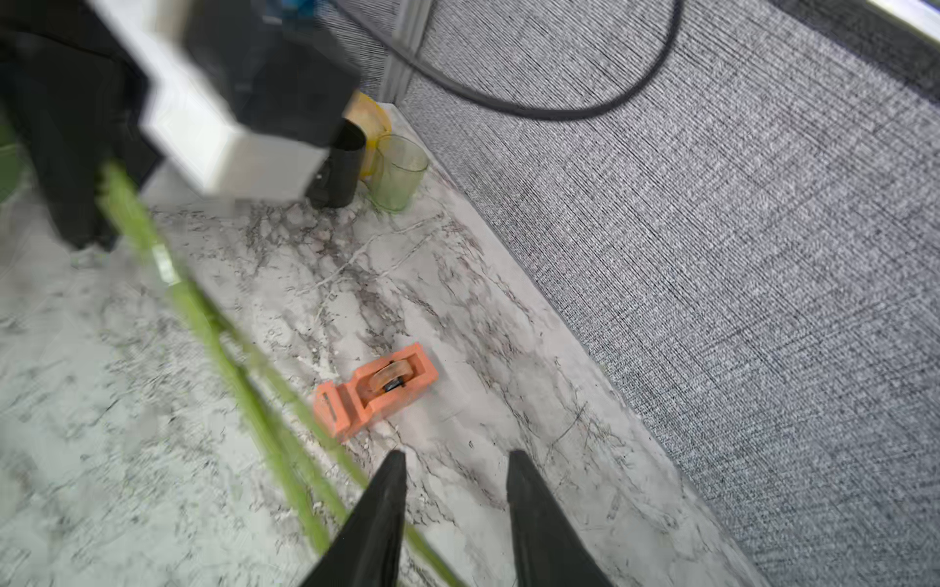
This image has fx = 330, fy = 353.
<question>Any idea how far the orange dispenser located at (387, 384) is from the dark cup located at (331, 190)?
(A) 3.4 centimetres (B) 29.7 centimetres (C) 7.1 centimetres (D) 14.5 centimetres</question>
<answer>B</answer>
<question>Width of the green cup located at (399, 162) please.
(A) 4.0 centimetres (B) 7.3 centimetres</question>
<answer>B</answer>
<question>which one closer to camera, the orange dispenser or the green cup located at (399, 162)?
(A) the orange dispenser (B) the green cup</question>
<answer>A</answer>
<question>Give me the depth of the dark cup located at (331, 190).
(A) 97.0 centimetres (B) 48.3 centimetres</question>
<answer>B</answer>
